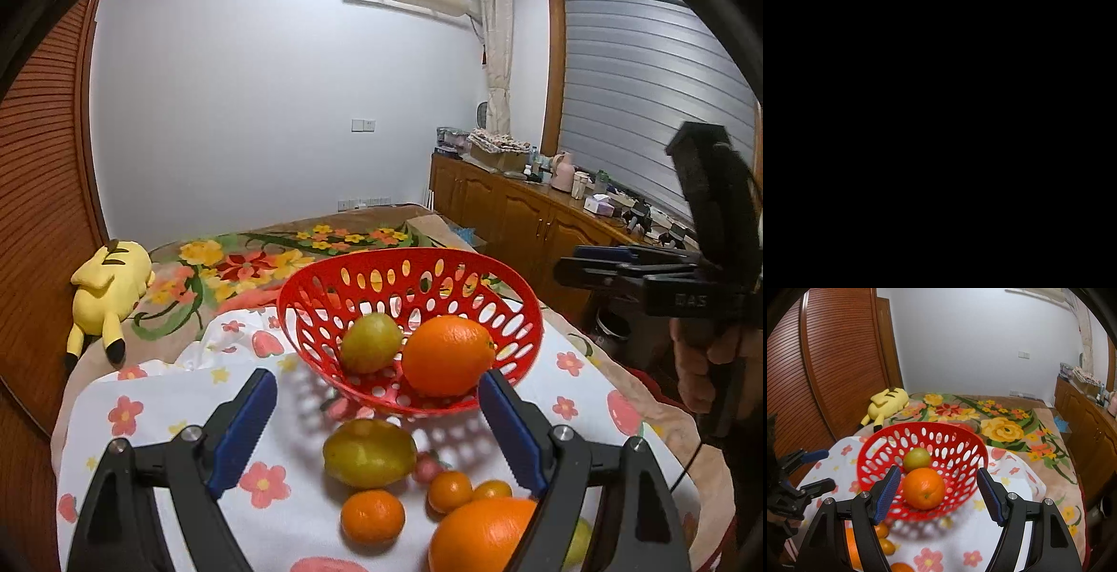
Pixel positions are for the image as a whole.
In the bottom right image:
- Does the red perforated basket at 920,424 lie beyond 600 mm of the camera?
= no
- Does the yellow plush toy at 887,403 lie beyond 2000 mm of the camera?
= no
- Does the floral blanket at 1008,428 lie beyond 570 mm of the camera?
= yes
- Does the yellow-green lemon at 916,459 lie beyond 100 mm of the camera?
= yes
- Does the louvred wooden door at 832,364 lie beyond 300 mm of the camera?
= yes
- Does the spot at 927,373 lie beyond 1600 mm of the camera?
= yes
